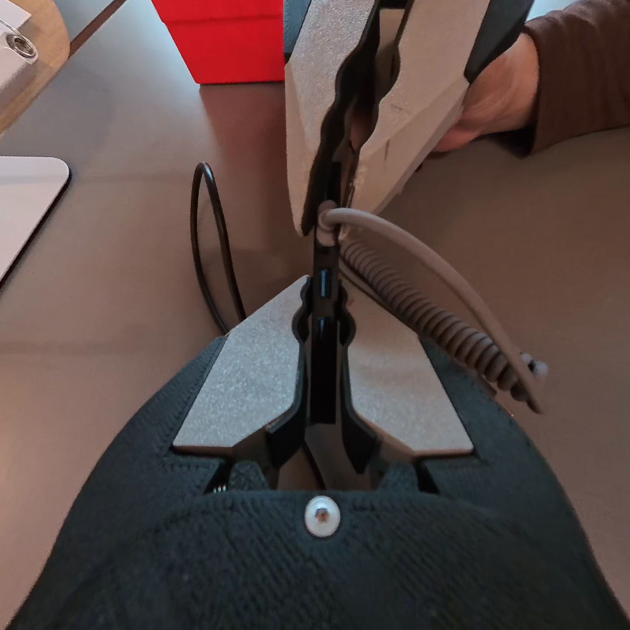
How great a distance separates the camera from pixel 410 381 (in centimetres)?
7.9

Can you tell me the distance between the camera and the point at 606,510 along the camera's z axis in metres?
0.131

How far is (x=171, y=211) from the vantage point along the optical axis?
23.4 cm

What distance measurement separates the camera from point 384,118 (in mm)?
94

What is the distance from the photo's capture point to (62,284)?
21.5cm

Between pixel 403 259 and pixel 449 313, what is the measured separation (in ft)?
0.191

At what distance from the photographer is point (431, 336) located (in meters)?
0.137

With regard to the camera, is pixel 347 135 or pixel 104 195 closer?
pixel 347 135

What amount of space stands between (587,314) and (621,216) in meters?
0.084

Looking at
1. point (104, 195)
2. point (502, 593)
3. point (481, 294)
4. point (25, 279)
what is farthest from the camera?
point (104, 195)

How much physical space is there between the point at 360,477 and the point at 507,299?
0.133 meters

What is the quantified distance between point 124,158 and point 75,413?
21.5 centimetres

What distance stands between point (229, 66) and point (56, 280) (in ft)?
0.791

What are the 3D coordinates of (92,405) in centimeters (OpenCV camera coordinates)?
(-12.6, 5.1, 17.7)

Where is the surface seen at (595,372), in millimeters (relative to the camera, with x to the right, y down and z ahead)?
(150, 30, 154)

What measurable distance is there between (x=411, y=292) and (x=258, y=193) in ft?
0.469

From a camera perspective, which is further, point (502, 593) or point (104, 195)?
point (104, 195)

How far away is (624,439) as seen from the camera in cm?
14.1

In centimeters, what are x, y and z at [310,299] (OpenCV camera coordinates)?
(-0.1, -0.7, 12.6)

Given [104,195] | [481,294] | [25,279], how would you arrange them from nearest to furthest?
[481,294]
[25,279]
[104,195]

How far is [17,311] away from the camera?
21.0cm

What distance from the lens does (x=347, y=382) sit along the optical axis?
0.079 metres

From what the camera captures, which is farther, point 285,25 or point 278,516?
point 285,25
